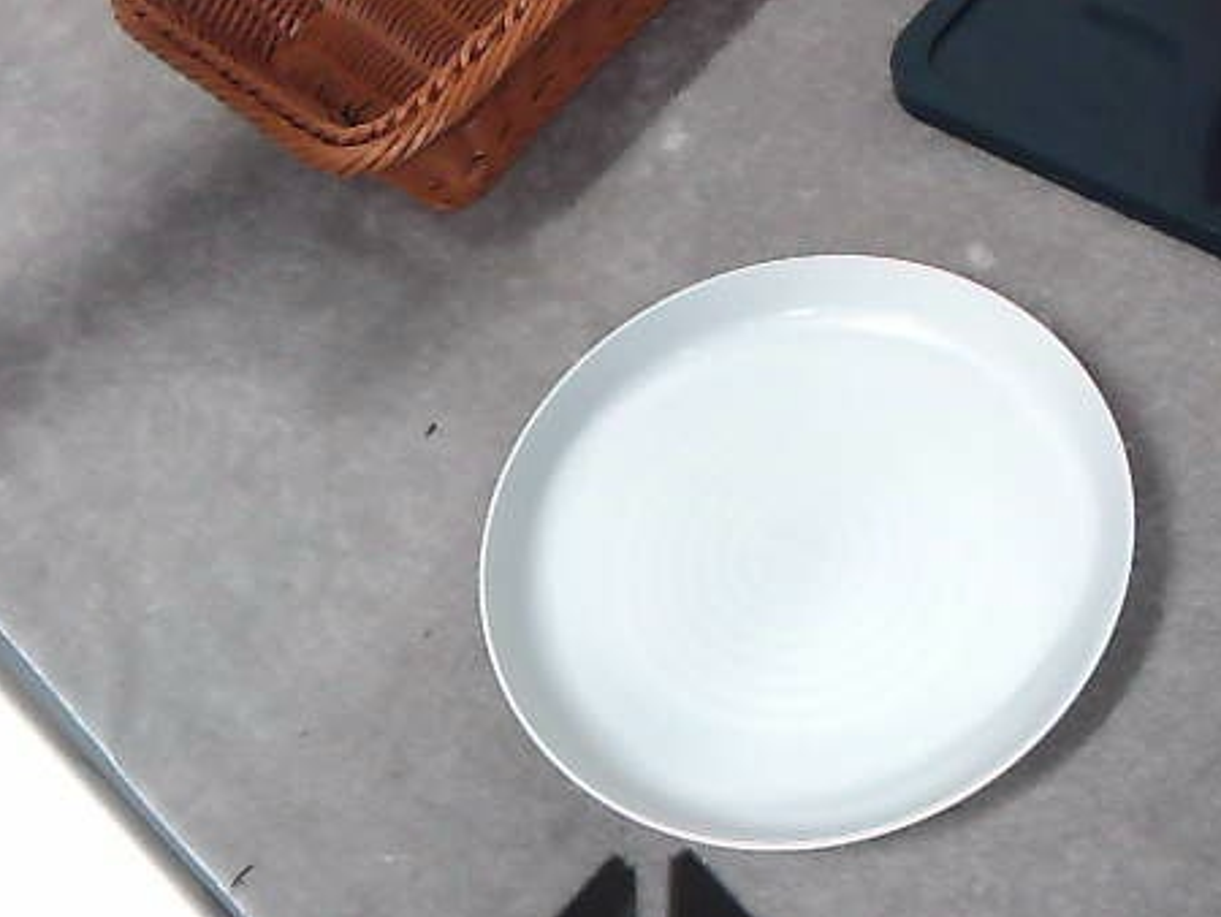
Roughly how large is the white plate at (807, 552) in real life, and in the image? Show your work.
True size: about 18.4 cm
Edge pixels: (484, 553), (1130, 553)
Apparent size = 1130 - 484 = 646 px
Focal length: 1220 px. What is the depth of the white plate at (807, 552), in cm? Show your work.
Depth = focal length * true size / apparent size = 1220 * 18.4 / 646 = 34.7 cm
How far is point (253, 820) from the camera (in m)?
0.380
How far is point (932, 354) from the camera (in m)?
0.367
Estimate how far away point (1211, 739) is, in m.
0.307
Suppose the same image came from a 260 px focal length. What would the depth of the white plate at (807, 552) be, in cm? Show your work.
Depth = focal length * true size / apparent size = 260 * 18.4 / 646 = 7.4 cm
